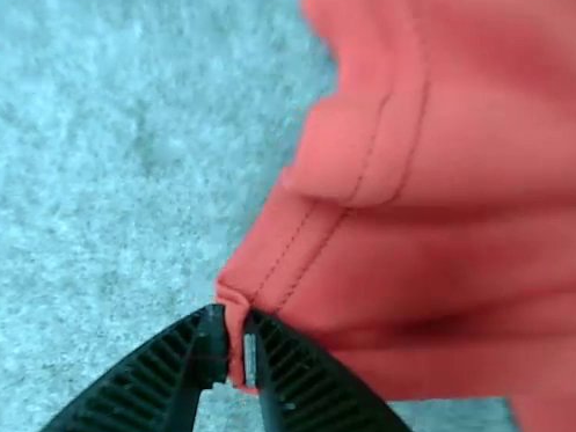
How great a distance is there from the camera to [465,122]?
0.119 m

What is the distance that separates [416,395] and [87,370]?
0.093 metres

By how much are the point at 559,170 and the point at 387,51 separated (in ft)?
0.155

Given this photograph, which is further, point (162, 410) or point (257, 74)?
point (257, 74)

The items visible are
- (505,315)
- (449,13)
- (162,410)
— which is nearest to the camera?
(162,410)

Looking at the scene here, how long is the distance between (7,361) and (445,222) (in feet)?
0.407

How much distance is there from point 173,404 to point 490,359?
93 millimetres

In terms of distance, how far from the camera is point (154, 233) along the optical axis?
13.5 cm

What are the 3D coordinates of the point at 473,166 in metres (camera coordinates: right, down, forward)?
(0.041, -0.011, 0.121)

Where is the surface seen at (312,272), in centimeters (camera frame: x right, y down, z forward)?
(0.6, 1.5, 13.6)

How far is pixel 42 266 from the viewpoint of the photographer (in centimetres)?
13.5

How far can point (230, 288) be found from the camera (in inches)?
5.38

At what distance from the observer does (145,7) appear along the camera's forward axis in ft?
0.383

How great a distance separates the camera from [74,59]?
4.67 inches

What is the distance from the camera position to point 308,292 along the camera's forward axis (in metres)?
0.137

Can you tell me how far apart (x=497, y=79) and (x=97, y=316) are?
11.5 cm

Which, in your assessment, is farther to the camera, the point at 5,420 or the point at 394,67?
the point at 5,420

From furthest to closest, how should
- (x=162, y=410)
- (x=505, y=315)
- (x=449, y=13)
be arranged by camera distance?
(x=505, y=315)
(x=449, y=13)
(x=162, y=410)

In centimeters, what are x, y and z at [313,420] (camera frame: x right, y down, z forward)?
(0.4, 3.5, 8.9)

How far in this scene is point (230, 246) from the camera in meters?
0.137

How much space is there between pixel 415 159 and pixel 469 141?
12 millimetres

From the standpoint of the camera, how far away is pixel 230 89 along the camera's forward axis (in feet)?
0.409

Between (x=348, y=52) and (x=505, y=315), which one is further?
(x=505, y=315)
